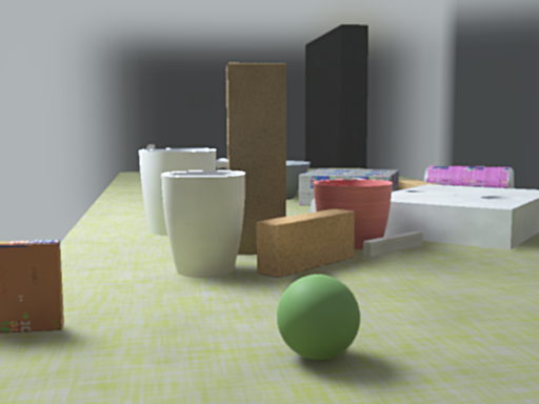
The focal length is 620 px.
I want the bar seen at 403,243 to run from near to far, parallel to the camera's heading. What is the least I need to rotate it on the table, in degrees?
48

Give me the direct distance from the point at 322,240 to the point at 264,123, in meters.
0.121

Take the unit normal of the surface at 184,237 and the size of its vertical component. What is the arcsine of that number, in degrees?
9

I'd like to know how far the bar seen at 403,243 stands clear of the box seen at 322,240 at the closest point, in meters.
0.013

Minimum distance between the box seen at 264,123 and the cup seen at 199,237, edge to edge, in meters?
0.029

